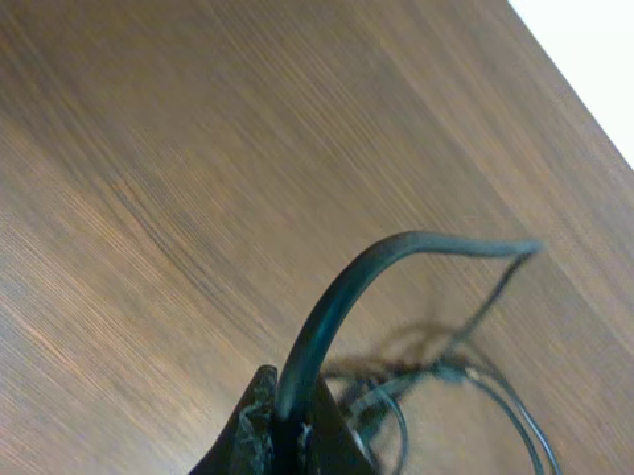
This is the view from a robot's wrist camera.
How far off is the spot at pixel 106,450 from whoever took this picture, in cm? No need to be exact. Format: JSON Answer: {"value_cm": 32}
Of the spot at pixel 13,327 and the spot at pixel 427,283, which one is farther from the camera? Format: JSON Answer: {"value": "spot at pixel 427,283"}
Less than 3 cm from the camera: is that where the spot at pixel 247,408 is? Format: JSON Answer: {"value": false}
Which has the lower depth value, the spot at pixel 291,60 or the spot at pixel 588,190? Format: JSON Answer: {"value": "spot at pixel 291,60"}
how far is it the spot at pixel 13,327 to the spot at pixel 106,450
[cm] No need to be exact. Format: JSON Answer: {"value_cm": 12}
Camera distance of the spot at pixel 16,251, in cm? No need to be exact. Format: JSON Answer: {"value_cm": 31}
